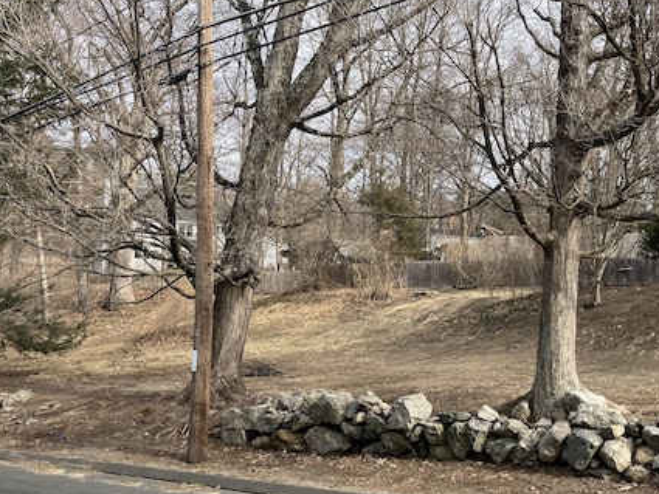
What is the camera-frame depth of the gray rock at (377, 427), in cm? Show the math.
Opposite edges: (375, 414), (375, 438)
Actual size across the line of sight ≈ 30.6 cm
Size in pixels = 438 − 414 = 24 px
Focal length ≈ 780 px
Distance = focal length × actual size / size in pixels = 780 × 30.6 / 24 = 994.5 cm
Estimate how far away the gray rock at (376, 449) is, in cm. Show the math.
Opposite edges: (361, 452), (390, 454)
Actual size across the line of sight ≈ 36.0 cm
Size in pixels = √((390 − 361)² + (454 − 452)²) = 29 px
Distance = focal length × actual size / size in pixels = 780 × 36.0 / 29 = 968.3 cm
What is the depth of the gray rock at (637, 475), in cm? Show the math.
Opposite edges: (622, 475), (652, 475)
Actual size across the line of sight ≈ 29.8 cm
Size in pixels = 652 − 622 = 30 px
Distance = focal length × actual size / size in pixels = 780 × 29.8 / 30 = 774.8 cm
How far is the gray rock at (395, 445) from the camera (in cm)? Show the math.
Opposite edges: (381, 443), (409, 443)
Actual size across the line of sight ≈ 33.7 cm
Size in pixels = 409 − 381 = 28 px
Distance = focal length × actual size / size in pixels = 780 × 33.7 / 28 = 938.8 cm
